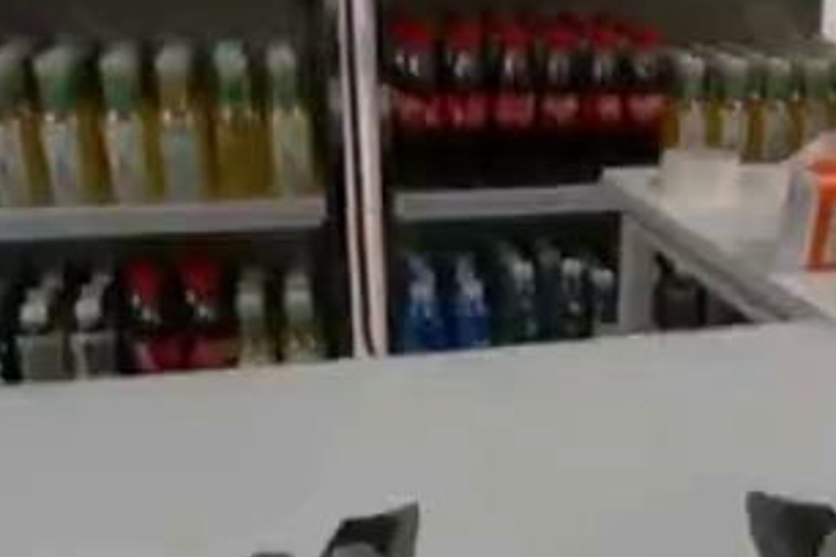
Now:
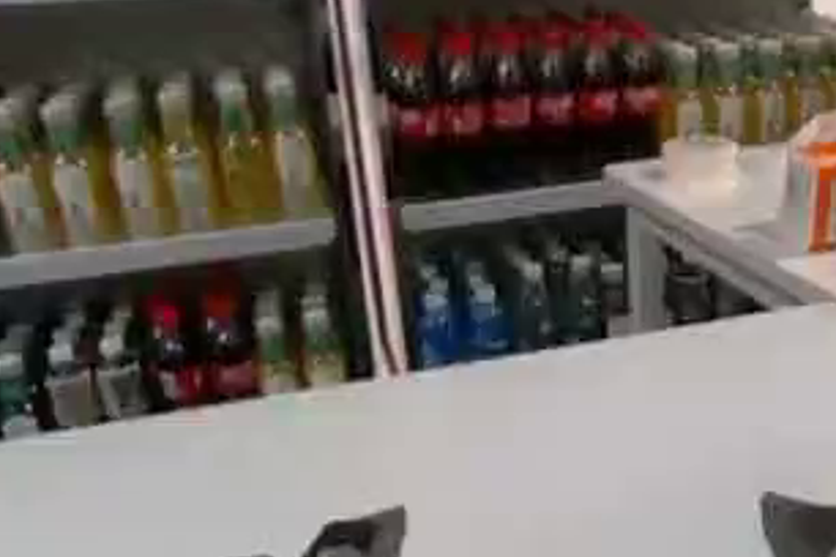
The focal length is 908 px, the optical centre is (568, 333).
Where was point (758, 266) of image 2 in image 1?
[751, 280]
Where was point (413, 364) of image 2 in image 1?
[394, 351]
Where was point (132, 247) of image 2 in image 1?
[117, 211]
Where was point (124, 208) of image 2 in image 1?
[112, 172]
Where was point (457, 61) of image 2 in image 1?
[463, 53]
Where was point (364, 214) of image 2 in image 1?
[357, 199]
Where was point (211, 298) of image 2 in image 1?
[193, 271]
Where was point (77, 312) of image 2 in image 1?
[55, 273]
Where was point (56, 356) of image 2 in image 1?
[28, 315]
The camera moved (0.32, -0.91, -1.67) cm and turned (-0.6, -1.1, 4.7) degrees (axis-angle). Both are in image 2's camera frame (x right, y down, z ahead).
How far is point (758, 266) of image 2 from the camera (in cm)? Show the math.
Same point in image 1: (751, 280)
Lens distortion: small
Corrected for the turn = (751, 280) rotated by (0.6, 1.1, -4.7) degrees = (764, 255)
Shift in y = 255 − 266 = -11 px
Pixels from centre = 255 − 333 = -78 px
Depth = (focal length × move down − pixels from centre × move ahead) ÷ shift = (908 × (-0.91) − (-78) × (-1.67)) ÷ (-11) = (-826.28 − 130.26) ÷ (-11) = -956.54 ÷ (-11) = 87.0 cm
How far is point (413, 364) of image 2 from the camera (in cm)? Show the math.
Same point in image 1: (394, 351)
Lens distortion: small
Corrected for the turn = (394, 351) rotated by (0.6, 1.1, -4.7) degrees = (414, 355)
Shift in y = 355 − 364 = -9 px, too small to triangulate
Depth by eye ≈ 135.5 cm
